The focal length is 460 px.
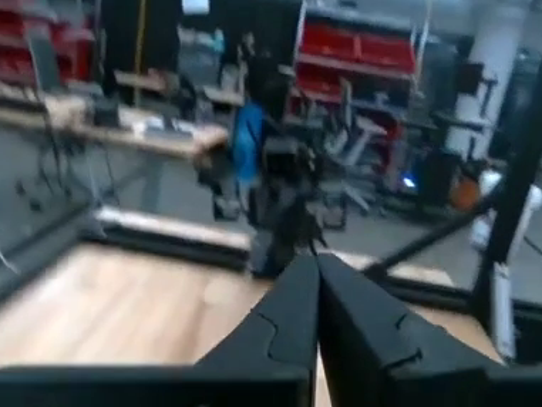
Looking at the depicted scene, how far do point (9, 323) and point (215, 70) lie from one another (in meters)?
4.413

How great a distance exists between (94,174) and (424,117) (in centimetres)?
273.9

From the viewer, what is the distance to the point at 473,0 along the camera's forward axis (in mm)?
4634

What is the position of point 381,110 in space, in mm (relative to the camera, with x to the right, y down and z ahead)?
(1013, -850, 4179)

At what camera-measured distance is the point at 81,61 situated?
4.705 m

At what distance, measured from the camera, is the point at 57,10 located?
179.72 inches

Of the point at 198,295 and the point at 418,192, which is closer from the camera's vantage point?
the point at 198,295

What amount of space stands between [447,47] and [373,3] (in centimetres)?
88.8

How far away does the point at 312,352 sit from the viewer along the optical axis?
0.209 ft

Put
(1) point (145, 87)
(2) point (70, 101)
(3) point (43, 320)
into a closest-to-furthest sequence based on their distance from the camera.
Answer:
(3) point (43, 320), (2) point (70, 101), (1) point (145, 87)

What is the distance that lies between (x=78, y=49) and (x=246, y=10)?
175.2 centimetres

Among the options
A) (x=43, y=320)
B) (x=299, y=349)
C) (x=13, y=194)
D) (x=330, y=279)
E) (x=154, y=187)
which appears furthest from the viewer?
(x=13, y=194)

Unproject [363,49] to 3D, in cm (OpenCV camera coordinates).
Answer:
(90.8, -151.5, 448.5)

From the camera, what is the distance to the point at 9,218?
119.74 inches

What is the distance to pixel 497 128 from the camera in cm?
407.1

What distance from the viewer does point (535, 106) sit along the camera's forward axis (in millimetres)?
728

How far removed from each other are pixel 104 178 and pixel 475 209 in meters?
3.230

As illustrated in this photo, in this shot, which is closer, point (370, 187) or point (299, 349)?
point (299, 349)

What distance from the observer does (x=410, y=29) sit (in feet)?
15.514

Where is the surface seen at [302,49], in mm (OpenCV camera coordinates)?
(308, -1512, 4490)

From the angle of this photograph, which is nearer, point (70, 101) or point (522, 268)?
point (70, 101)

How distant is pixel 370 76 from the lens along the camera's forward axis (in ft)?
14.390

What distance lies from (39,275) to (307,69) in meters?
4.075
